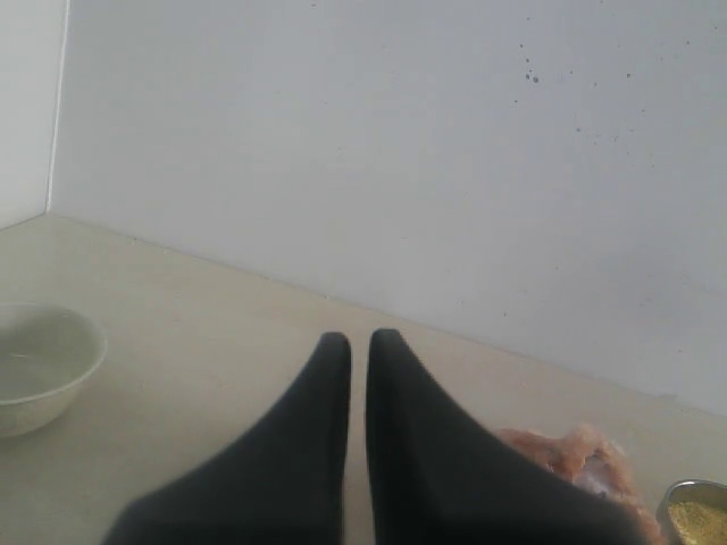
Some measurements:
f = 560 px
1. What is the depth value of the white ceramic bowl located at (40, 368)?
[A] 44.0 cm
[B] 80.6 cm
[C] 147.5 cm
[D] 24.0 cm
[A] 44.0 cm
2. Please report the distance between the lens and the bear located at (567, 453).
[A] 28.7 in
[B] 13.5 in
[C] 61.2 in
[B] 13.5 in
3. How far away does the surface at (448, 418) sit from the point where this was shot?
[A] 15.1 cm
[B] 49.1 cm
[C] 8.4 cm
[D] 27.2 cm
[C] 8.4 cm
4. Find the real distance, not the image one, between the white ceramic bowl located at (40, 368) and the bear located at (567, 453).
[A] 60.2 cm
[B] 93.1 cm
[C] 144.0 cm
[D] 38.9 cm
[D] 38.9 cm
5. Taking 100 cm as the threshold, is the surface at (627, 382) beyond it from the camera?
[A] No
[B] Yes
[A] No
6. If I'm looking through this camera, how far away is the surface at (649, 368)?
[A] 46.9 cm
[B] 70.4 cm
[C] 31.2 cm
[B] 70.4 cm
